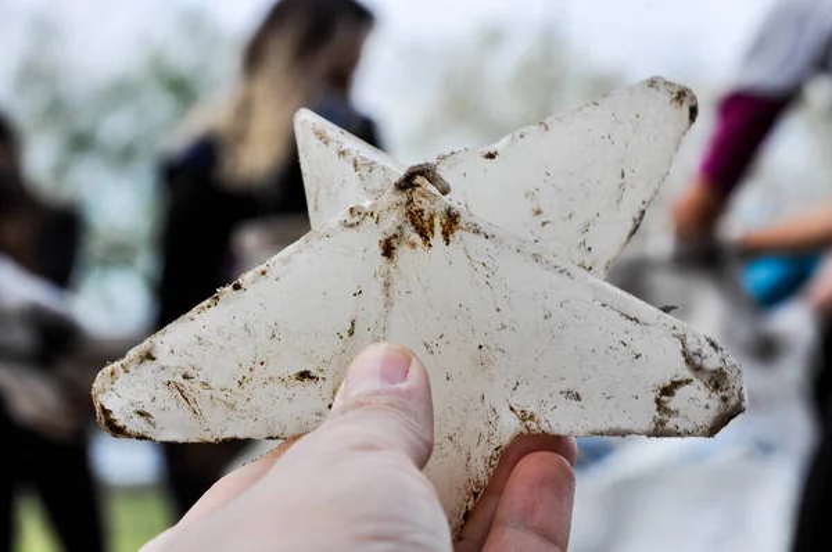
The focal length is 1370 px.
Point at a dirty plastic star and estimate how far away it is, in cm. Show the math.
Location: (449, 301)
Endpoints: (94, 384), (638, 223)
Size in pixels = √((638 - 94)² + (384 - 223)²) = 567 px
True size ≈ 13.5 cm
Depth = focal length · true size / size in pixels = 1370 · 13.5 / 567 = 32.6 cm
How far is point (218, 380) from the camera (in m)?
0.326
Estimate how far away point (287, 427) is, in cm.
33.1
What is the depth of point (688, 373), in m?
0.315
